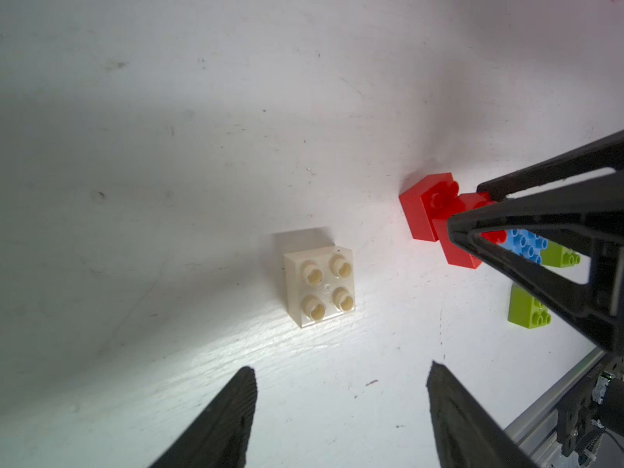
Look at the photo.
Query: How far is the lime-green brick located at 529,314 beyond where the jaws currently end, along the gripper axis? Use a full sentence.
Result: Ignoring sideways offset, the lime-green brick located at 529,314 is ahead of the fingertips along the tool axis by 4.6in.
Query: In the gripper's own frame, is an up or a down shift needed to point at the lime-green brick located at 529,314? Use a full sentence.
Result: To aim directly at the lime-green brick located at 529,314, the end effector must shift, in its own frame, down.
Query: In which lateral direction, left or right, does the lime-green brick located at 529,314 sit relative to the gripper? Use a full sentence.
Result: The lateral correction needed for the lime-green brick located at 529,314 is to the right.
